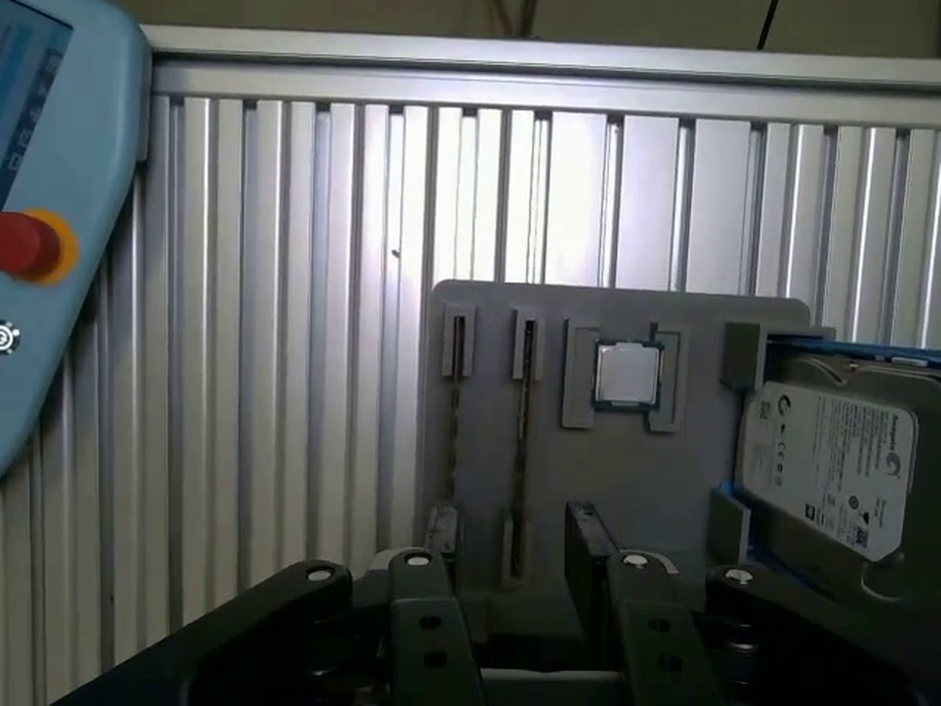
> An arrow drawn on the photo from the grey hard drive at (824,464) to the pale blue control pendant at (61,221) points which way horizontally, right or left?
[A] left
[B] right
A
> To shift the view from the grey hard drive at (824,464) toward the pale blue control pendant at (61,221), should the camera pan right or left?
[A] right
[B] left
B
